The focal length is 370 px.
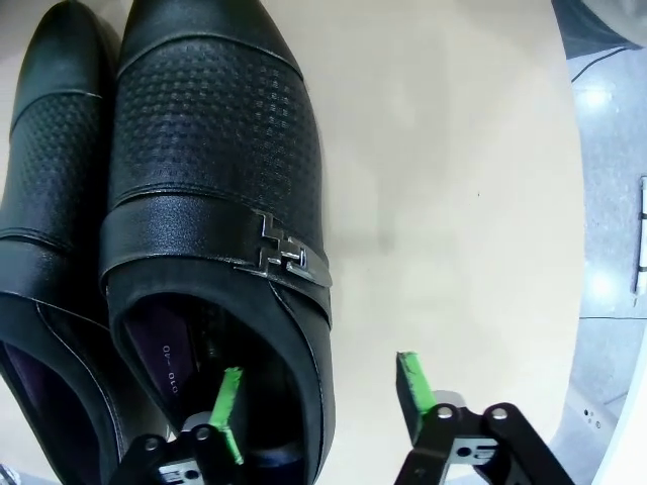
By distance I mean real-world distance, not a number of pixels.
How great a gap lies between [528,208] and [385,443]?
7.11 inches

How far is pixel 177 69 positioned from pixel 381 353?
18.5 centimetres

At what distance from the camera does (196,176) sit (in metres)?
0.12

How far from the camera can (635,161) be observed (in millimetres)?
1031

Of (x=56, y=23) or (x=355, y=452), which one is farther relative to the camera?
(x=355, y=452)

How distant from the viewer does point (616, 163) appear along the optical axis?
3.394 ft

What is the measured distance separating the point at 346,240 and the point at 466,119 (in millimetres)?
95

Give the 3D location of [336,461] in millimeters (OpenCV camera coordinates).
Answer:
(10, 151, 234)

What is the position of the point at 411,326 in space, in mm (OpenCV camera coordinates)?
(53, 45, 211)

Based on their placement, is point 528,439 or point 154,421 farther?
point 154,421

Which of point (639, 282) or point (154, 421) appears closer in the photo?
point (154, 421)

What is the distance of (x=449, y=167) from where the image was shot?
0.623 ft

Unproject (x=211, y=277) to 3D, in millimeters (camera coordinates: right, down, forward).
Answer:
(-32, 8, 105)

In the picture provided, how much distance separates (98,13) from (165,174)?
0.15 metres

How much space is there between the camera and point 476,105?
18.2 cm

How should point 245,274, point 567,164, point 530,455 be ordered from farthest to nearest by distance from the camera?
point 567,164 → point 245,274 → point 530,455

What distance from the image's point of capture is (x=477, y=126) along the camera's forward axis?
7.26 inches

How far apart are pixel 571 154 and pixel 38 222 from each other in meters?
0.28

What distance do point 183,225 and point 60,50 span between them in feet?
0.44

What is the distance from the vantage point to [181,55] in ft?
0.42

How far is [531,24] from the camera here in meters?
0.17

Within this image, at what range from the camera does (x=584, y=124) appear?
1.01m

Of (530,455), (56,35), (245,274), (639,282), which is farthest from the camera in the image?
(639,282)
